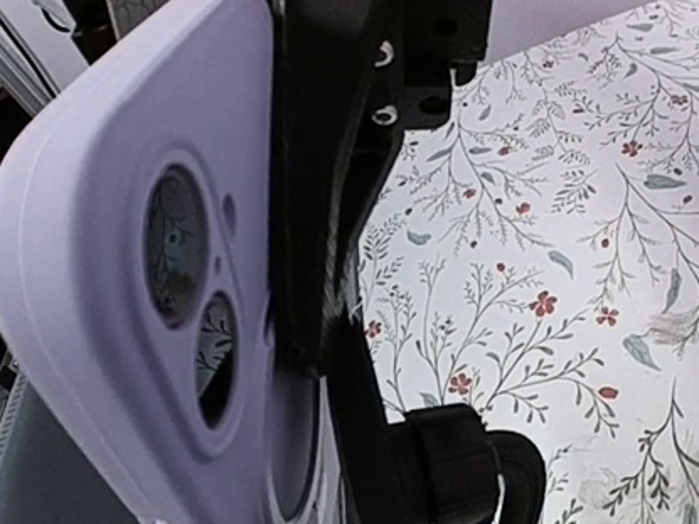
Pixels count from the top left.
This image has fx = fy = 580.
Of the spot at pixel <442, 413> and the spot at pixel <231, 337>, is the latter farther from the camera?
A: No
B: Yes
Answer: A
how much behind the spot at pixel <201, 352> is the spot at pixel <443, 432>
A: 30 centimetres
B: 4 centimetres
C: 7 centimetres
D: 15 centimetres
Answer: B
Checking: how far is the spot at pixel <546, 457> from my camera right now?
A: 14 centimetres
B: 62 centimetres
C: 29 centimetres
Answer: C
